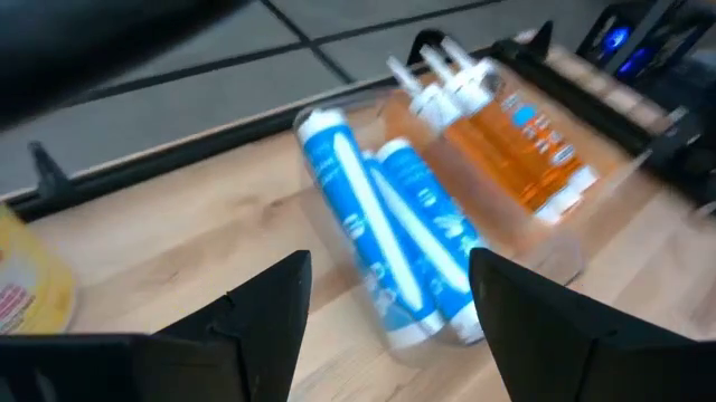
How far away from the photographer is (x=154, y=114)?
1.684 m

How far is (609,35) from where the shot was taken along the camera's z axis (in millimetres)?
2116

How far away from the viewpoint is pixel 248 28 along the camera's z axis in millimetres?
2254

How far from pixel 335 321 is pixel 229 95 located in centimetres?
177.9

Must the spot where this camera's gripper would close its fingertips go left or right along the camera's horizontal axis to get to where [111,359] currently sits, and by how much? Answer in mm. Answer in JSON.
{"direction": "left", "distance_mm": 34}

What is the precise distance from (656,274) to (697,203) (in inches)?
7.39

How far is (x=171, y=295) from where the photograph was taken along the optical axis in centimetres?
33.1

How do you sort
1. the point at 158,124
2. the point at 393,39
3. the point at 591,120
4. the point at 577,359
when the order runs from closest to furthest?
the point at 577,359
the point at 591,120
the point at 158,124
the point at 393,39

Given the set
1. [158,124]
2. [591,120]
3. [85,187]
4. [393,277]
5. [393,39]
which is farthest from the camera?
[393,39]

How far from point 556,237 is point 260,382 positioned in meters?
0.469

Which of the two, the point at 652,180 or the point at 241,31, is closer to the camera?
the point at 652,180

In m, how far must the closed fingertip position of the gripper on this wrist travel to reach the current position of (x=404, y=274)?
0.205

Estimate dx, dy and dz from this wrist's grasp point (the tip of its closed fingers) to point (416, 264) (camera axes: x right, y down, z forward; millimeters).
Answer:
(40, 35, 216)

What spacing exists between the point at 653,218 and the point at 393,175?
397 millimetres

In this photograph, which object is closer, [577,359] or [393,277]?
[577,359]

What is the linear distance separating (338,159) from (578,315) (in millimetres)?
275

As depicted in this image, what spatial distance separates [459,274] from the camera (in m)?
0.316

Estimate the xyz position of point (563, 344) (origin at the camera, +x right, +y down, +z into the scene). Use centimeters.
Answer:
(3.6, 2.5, 6.5)

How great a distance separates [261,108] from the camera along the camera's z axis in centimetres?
183.2

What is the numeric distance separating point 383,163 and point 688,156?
487mm

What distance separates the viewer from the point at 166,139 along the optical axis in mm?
1605

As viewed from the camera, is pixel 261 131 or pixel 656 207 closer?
pixel 261 131

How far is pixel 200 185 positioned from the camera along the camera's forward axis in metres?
0.408

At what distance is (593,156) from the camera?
477 millimetres

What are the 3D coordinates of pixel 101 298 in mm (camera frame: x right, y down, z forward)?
(-230, 84, 318)

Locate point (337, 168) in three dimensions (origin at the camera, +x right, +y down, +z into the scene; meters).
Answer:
(-0.021, -0.033, 0.326)

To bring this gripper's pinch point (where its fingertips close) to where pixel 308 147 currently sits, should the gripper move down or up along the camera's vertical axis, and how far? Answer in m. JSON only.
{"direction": "up", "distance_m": 0.072}
